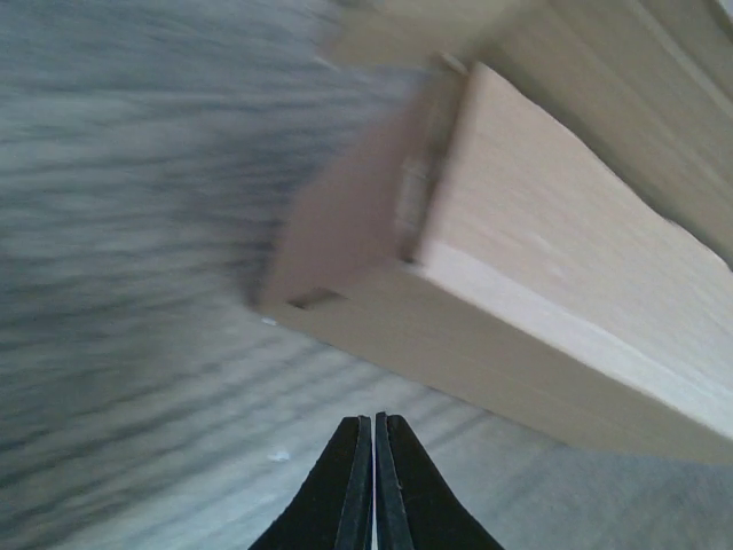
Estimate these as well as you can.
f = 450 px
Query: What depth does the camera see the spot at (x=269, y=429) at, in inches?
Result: 6.1 in from the camera.
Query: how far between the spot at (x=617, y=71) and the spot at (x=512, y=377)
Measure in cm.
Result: About 8.3 cm apart.
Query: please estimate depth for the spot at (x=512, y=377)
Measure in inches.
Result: I'd say 5.2 in.
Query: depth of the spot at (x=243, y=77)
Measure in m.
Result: Looks like 0.184 m.
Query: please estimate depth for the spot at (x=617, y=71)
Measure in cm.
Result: The spot at (x=617, y=71) sits about 9.3 cm away.
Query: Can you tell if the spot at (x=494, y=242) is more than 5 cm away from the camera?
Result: yes
